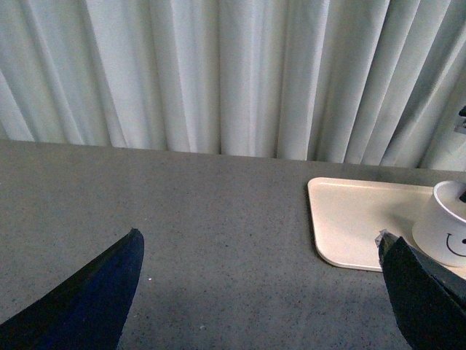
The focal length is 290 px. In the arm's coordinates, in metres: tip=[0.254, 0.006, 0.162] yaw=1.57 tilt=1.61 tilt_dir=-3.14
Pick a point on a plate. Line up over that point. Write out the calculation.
Plate: pixel (349, 218)
Where the gripper would land: below the picture
Offset right in the picture ≈ 0.194 m
Offset up in the picture ≈ 0.320 m
Picture right, in the arm's axes = (cos(yaw), sin(yaw)) = (cos(1.57), sin(1.57)) = (0.001, 1.000)
Picture up, in the arm's axes = (-sin(yaw), cos(yaw)) = (-1.000, 0.001)
Move = offset right · picture right + offset up · picture up = 0.194 · (0.001, 1.000) + 0.320 · (-1.000, 0.001) = (-0.320, 0.194) m
Goal = tip + move = (0.254, 0.006) + (-0.320, 0.194) = (-0.066, 0.200) m
Length of the move = √((-0.320)² + 0.194²) = 0.374 m
Lined up to begin with (within 0.02 m)? 0.374 ≥ 0.02, so no
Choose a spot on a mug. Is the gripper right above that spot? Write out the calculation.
Mug: pixel (445, 225)
Where the gripper would land: below the picture
Offset right in the picture ≈ 0.262 m
Offset up in the picture ≈ 0.213 m
Picture right, in the arm's axes = (cos(yaw), sin(yaw)) = (cos(1.57), sin(1.57)) = (0.001, 1.000)
Picture up, in the arm's axes = (-sin(yaw), cos(yaw)) = (-1.000, 0.001)
Move = offset right · picture right + offset up · picture up = 0.262 · (0.001, 1.000) + 0.213 · (-1.000, 0.001) = (-0.213, 0.262) m
Goal = tip + move = (0.254, 0.006) + (-0.213, 0.262) = (0.041, 0.268) m
Length of the move = √((-0.213)² + 0.262²) = 0.338 m
Lined up (within 0.02 m)? 0.338 ≥ 0.02, so no
